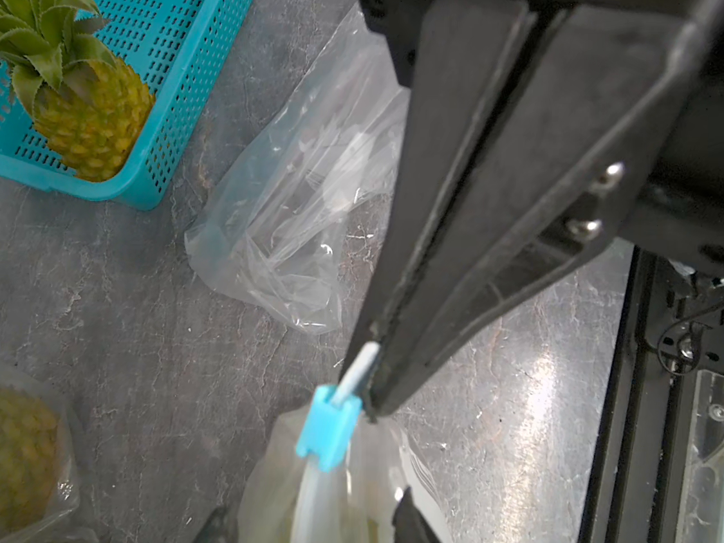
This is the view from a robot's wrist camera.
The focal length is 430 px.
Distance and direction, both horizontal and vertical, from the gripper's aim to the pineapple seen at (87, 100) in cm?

The planar move that aligns the end effector with the pineapple seen at (87, 100) is 16.7 centimeters to the left and 5.5 centimeters up.

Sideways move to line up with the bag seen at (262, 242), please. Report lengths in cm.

The side-to-side move that centers the gripper on the bag seen at (262, 242) is 4.9 centimeters to the left.

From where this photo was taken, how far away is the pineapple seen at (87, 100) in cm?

The estimated depth of the pineapple seen at (87, 100) from the camera is 31.9 centimeters.

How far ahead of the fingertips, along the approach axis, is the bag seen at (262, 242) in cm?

The along-axis distance from the fingertips to the bag seen at (262, 242) works out to 33.0 centimeters.

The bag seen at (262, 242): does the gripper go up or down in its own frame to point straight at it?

In the end effector's frame, the vertical direction toward the bag seen at (262, 242) is down.

